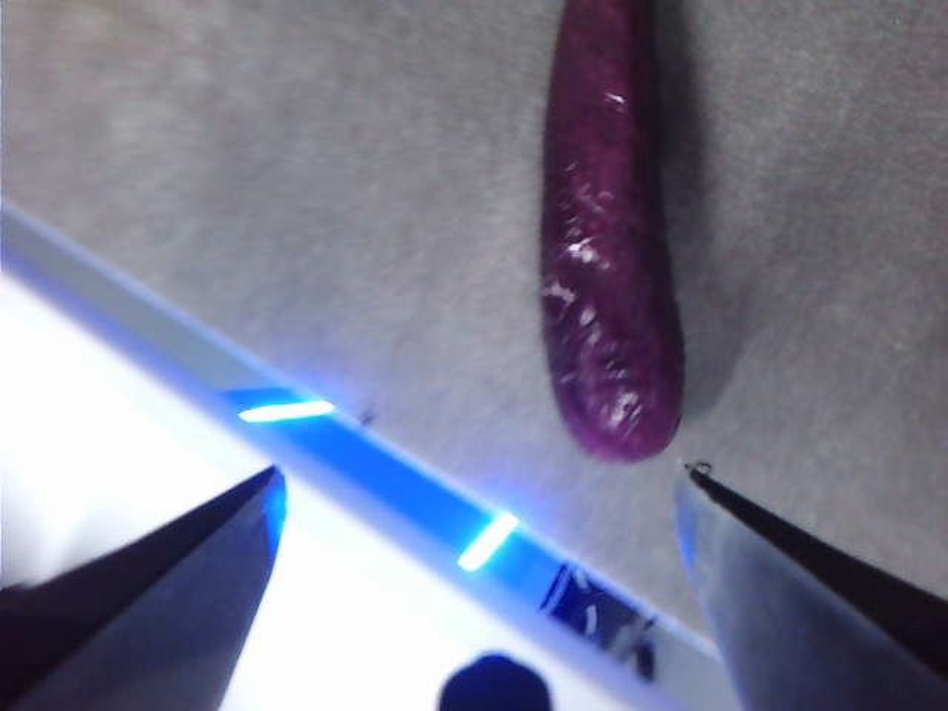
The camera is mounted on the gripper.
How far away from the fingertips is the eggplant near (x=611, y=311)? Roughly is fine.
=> 79 millimetres
